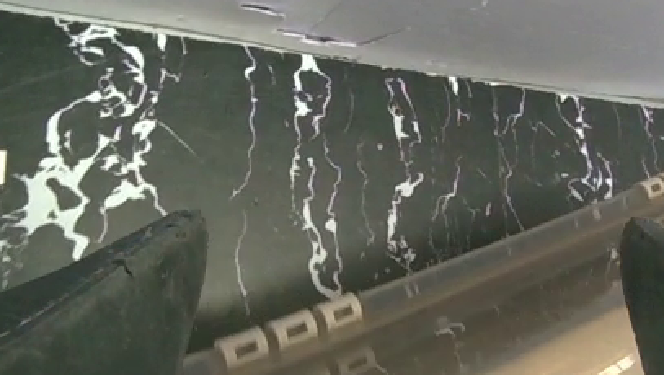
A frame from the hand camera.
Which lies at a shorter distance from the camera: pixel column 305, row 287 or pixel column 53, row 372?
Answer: Closer: pixel column 53, row 372
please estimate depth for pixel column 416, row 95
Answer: The camera is 451 mm from pixel column 416, row 95.
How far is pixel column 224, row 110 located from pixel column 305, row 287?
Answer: approx 106 mm
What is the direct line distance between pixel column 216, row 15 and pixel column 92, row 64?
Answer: Estimated: 67 mm.
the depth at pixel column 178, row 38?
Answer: It's roughly 390 mm from the lens.
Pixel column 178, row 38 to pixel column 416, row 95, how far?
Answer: 152 mm
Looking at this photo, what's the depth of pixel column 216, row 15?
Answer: It's about 381 mm away.
